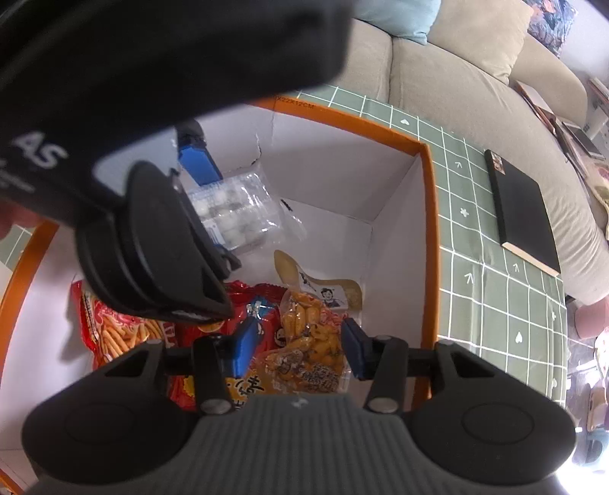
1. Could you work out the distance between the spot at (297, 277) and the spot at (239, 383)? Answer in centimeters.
I'd say 8.4 centimeters.
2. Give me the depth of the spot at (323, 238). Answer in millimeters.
About 262 millimeters.
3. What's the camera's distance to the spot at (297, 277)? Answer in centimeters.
The camera is 20.3 centimeters from the spot at (297, 277).
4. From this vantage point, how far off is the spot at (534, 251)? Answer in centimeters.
30.5 centimeters from the camera.
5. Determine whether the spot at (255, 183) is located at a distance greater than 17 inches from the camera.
No.
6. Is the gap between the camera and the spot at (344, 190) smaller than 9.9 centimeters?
No.
